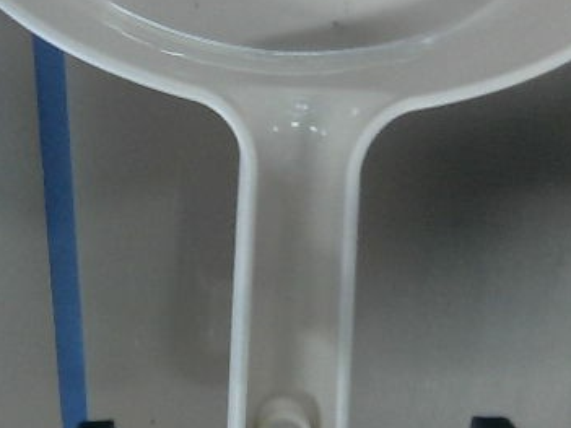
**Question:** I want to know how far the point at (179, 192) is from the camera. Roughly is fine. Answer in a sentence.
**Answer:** In this image, the depth of the point at (179, 192) is roughly 26cm.

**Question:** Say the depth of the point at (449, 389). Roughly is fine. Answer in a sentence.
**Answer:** The image puts the point at (449, 389) at a depth of 29cm.

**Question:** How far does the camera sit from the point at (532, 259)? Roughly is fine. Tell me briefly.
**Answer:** The camera is separated from the point at (532, 259) by 28cm.

